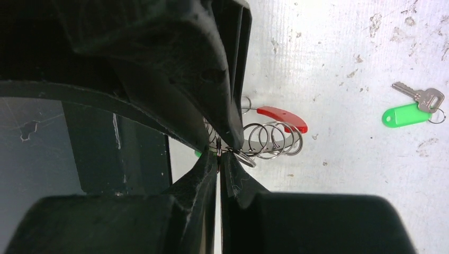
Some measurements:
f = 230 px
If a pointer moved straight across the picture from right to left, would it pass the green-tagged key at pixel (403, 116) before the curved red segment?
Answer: yes
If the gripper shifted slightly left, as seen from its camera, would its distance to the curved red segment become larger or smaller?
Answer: larger
